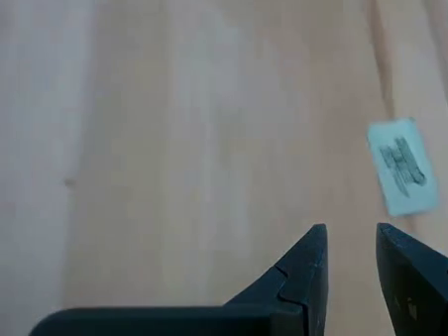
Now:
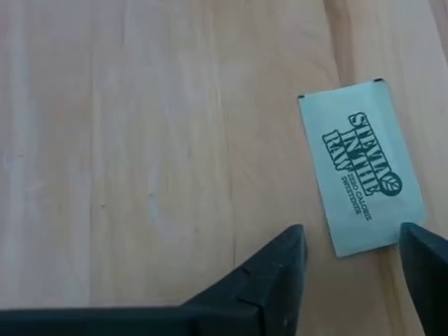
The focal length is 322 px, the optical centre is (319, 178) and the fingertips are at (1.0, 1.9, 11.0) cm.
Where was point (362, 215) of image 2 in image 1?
[404, 195]
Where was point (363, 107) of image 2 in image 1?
[402, 134]
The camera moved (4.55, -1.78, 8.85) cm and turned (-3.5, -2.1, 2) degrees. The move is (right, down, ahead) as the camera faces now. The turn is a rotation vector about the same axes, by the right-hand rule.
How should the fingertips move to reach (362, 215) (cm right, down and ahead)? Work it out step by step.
In image 1: (404, 195)
Lens distortion: small
Without the rotation = (404, 195) rotated by (3.5, 2.1, -2) degrees = (417, 172)
Parallax in x = 417 - 362 = 55 px
Pixels from centre = 417 - 319 = 98 px
Depth = (focal length * move right - pixels from centre * move ahead) / parallax = (322 * 4.55 - 98 * 8.85) / 55 = (1465.1 - 867.3) / 55 = 597.8 / 55 = 10.9 cm
Right of the camera = (x - centre x) * depth / focal length = (362 - 319) * 10.9 / 322 = 1.5 cm
Down from the camera = (y - centre y) * depth / focal length = (215 - 178) * 10.9 / 322 = 1.3 cm
From the fingertips = (right, down, depth) - fingertips = (1.5, 1.3, 10.9) - (1.0, 1.9, 11.0) = (0.5, -0.6, -0.1) cm
Is that point where the fingertips would close? yes
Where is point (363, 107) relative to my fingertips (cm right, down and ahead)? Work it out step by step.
In image 1: (402, 134)
Lens distortion: small
Without the rotation = (402, 134) rotated by (3.5, 2.1, -2) degrees = (414, 110)
Parallax in x = 414 - 363 = 51 px
Pixels from centre = 414 - 319 = 95 px
Depth = (focal length * move right - pixels from centre * move ahead) / parallax = (322 * 4.55 - 95 * 8.85) / 51 = (1465.1 - 840.75) / 51 = 624.35 / 51 = 12.2 cm
Right of the camera = (x - centre x) * depth / focal length = (363 - 319) * 12.2 / 322 = 1.7 cm
Down from the camera = (y - centre y) * depth / focal length = (107 - 178) * 12.2 / 322 = -2.7 cm
From the fingertips = (right, down, depth) - fingertips = (1.7, -2.7, 12.2) - (1.0, 1.9, 11.0) = (0.7, -4.6, 1.2) cm
Is that point where the fingertips would close? no
